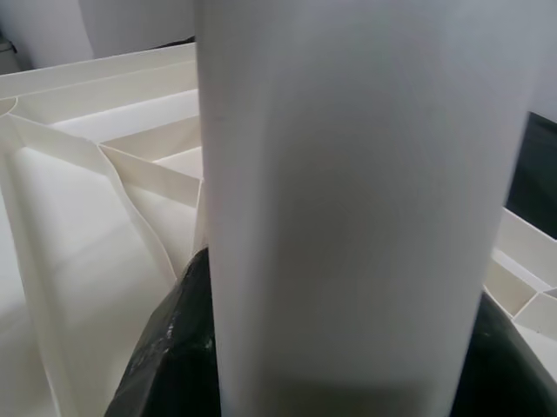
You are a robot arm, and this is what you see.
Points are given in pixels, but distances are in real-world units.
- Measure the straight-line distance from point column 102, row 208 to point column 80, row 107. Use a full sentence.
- Point column 80, row 107 lies at a distance from point column 102, row 208 of about 0.142 meters.
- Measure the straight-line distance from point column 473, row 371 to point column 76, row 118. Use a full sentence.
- Point column 76, row 118 lies at a distance from point column 473, row 371 of about 0.344 meters.
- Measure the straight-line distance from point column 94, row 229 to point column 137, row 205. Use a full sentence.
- Point column 137, row 205 lies at a distance from point column 94, row 229 of about 0.030 meters.
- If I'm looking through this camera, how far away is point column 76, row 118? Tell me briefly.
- Point column 76, row 118 sits 0.312 meters from the camera.
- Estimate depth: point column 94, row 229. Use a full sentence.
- Relative to the camera, point column 94, row 229 sits at a depth of 0.212 meters.
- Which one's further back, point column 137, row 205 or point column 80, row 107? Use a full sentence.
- Between point column 137, row 205 and point column 80, row 107, the greater distance from the camera belongs to point column 80, row 107.
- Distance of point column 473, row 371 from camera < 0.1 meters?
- Yes
